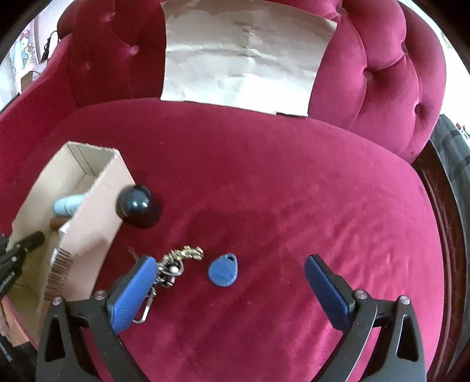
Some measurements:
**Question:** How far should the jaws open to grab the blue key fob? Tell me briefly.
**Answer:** 1.1 inches wide.

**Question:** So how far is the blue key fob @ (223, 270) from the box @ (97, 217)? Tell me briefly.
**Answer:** That's roughly 5.1 inches.

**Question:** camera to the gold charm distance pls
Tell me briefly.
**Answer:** Roughly 6.4 inches.

